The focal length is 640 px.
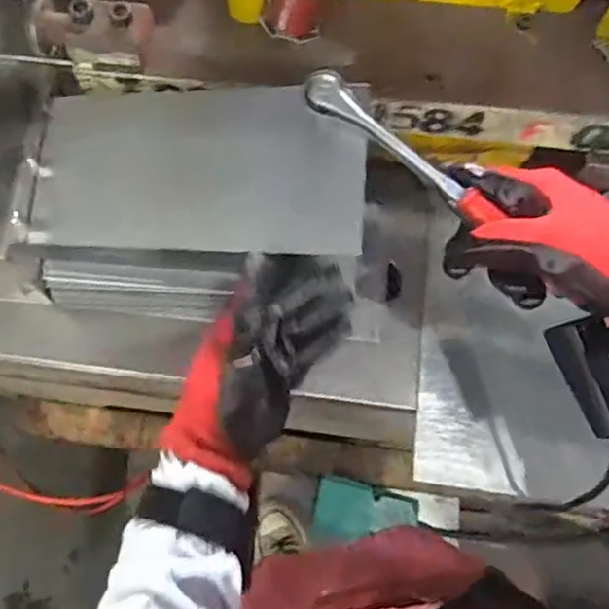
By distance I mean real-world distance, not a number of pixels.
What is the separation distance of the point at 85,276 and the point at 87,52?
184 mm

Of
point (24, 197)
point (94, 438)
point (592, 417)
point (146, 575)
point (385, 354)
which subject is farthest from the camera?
point (94, 438)

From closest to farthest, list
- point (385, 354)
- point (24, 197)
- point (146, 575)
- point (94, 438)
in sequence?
point (146, 575) → point (24, 197) → point (385, 354) → point (94, 438)

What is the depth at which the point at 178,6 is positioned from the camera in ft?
1.678

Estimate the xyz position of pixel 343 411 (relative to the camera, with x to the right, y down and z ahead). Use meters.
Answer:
(0.033, 0.089, 0.565)

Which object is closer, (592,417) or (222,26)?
(592,417)

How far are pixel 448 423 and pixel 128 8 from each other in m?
0.419

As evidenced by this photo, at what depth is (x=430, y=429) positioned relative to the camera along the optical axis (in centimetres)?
55.4

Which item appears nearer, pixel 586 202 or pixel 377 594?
pixel 586 202

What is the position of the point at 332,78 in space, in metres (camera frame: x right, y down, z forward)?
(0.019, -0.153, 0.420)

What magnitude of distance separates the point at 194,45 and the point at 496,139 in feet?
0.869

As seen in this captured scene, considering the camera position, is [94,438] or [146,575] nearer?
[146,575]

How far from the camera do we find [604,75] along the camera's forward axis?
51.0 cm

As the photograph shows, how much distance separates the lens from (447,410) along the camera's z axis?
1.829 ft

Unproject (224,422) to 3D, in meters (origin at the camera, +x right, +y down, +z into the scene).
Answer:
(-0.049, 0.070, 0.397)

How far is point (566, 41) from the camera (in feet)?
1.677

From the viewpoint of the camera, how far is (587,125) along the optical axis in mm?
509

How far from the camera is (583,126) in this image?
1.672 ft

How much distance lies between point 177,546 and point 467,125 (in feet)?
1.215

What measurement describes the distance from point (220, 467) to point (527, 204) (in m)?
0.242

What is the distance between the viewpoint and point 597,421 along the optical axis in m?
0.408

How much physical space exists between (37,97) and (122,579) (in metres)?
0.356

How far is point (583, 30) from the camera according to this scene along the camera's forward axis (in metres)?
0.510
